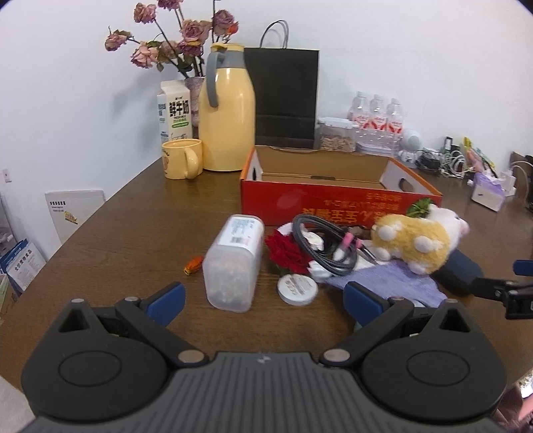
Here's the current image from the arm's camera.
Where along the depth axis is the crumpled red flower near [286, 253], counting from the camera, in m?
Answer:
0.257 m.
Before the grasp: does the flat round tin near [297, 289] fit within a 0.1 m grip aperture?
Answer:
Yep.
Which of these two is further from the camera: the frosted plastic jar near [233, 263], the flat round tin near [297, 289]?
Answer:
The flat round tin.
